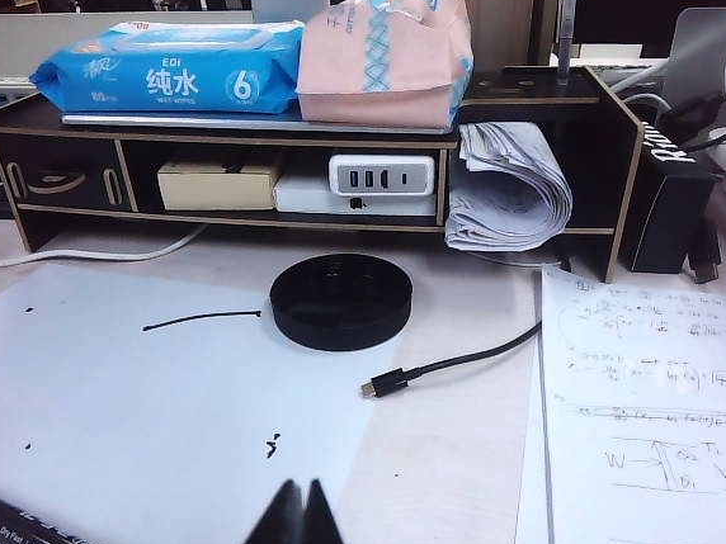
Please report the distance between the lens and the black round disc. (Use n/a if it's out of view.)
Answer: 40.0 cm.
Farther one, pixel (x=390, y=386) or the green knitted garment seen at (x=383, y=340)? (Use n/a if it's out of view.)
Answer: n/a
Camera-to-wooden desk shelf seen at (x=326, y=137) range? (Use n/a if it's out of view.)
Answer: 40.9 cm.
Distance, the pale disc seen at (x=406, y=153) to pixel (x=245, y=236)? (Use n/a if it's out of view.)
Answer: n/a
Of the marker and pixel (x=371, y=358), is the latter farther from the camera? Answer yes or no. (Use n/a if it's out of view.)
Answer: Yes.
